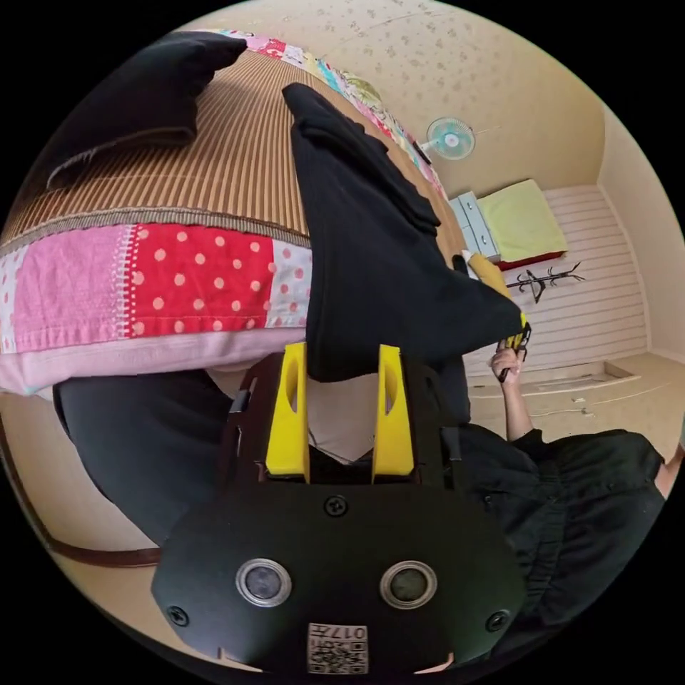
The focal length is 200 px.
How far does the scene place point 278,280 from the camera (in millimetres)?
159

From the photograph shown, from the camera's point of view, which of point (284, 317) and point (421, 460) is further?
point (284, 317)

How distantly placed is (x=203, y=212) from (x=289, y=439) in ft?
0.529

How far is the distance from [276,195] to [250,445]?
0.204 metres

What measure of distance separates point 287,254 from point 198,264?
7.4 centimetres

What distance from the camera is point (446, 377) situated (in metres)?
0.480

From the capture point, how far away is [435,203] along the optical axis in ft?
2.606

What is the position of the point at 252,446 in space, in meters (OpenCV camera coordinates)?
(-0.034, 0.036, 0.065)

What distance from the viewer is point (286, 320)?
183 mm

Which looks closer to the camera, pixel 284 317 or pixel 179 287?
pixel 179 287

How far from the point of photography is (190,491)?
85 millimetres

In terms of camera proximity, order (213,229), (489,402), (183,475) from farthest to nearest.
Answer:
1. (489,402)
2. (213,229)
3. (183,475)

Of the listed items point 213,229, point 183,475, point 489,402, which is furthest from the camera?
point 489,402

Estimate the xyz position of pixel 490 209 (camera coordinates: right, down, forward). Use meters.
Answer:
(1.740, -1.676, 1.675)

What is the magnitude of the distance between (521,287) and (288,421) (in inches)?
107.91

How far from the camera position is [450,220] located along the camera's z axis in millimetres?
939

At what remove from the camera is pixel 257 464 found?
0.060m

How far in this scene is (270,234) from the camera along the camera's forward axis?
0.474 feet

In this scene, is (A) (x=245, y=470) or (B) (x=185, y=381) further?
(B) (x=185, y=381)

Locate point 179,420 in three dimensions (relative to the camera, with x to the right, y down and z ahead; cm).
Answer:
(-10.9, 4.7, 10.1)

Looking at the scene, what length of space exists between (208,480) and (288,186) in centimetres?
26.4

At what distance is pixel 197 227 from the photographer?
0.342ft

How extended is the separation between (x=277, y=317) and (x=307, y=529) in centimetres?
16.2
